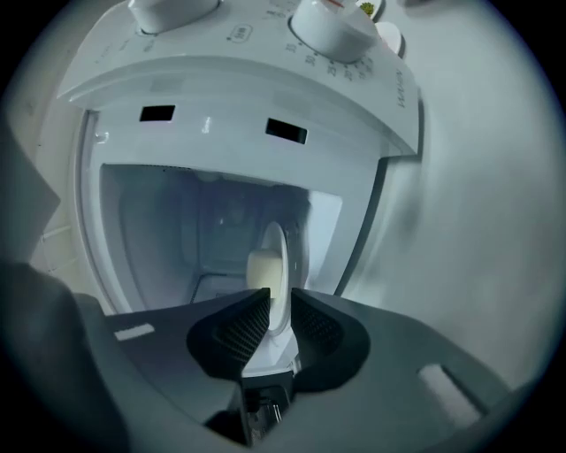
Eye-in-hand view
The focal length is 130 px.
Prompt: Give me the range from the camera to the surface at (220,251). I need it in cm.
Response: It's 35.1 cm away.

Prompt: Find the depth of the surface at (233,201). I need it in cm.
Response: 32.1 cm, roughly.

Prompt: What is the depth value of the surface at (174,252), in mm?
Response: The depth is 243 mm.

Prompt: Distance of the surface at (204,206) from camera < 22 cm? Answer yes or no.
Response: no

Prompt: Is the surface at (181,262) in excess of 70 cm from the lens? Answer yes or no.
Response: no

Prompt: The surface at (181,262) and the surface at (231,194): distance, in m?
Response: approx 0.209 m

